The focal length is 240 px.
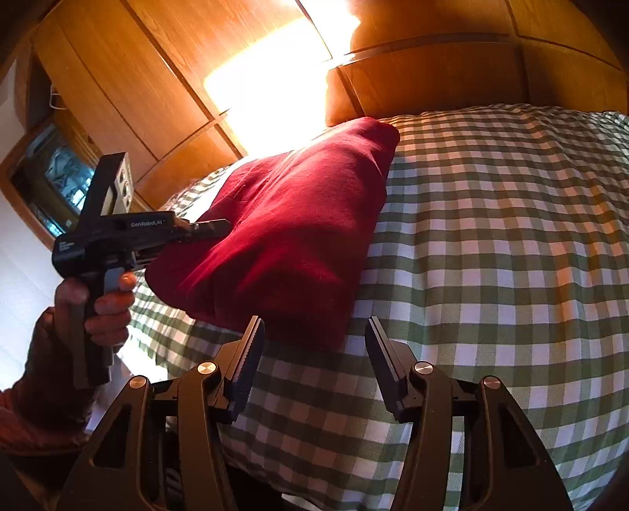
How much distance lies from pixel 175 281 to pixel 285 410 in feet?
0.458

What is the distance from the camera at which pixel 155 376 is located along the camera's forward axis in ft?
0.743

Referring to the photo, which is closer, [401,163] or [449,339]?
[449,339]

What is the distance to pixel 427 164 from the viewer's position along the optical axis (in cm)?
25.8

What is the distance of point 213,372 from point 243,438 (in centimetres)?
12.6

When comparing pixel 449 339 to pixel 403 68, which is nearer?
pixel 449 339

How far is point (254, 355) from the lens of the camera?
96 mm

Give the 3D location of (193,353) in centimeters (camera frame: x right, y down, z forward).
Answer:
(-12.8, 9.7, 22.3)

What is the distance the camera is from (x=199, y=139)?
2.223 ft

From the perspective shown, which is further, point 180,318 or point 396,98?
point 396,98

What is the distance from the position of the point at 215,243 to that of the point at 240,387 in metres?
0.145

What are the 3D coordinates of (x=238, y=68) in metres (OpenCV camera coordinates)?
(-0.195, -0.501, 0.452)

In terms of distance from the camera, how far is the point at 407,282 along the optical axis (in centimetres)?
18.0

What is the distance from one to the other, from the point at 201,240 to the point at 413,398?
186mm

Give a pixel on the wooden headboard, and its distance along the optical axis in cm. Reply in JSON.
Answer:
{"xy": [432, 74], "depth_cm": 34.4}

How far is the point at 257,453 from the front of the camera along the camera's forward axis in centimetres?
13.7

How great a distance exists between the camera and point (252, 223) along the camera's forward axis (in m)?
0.172

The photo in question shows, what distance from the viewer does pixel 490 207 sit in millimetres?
182
